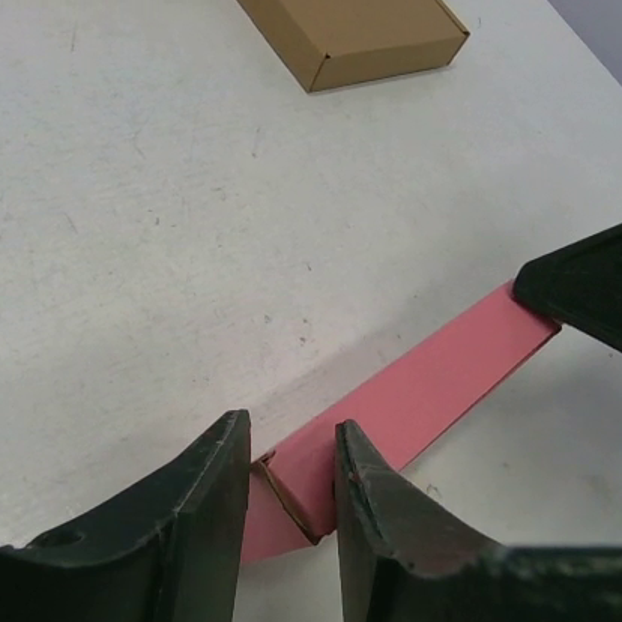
- If we only count the gripper's forward direction, how far is the box @ (334, 41) from the fingertips?
- Roughly 25.9 centimeters.
- Q: lateral offset of the box @ (334, 41) from the end effector's fingertips.
- Right 1.5 centimeters.
